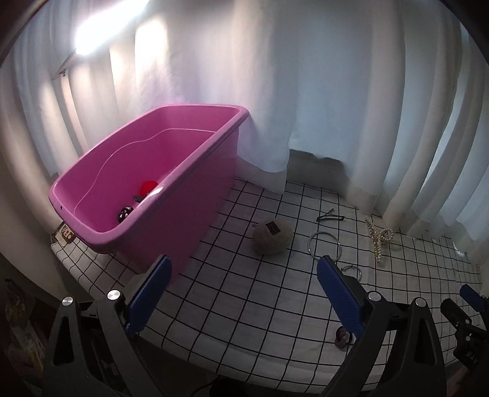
What's the camera depth reading for the fuzzy beige scrunchie? A rough figure will do.

Close to 31 cm.

Can you tell whether the fuzzy beige scrunchie is broader than 11 cm? Yes or no?

No

Report the depth value at the pink tub. A rough figure will do.

Close to 23 cm.

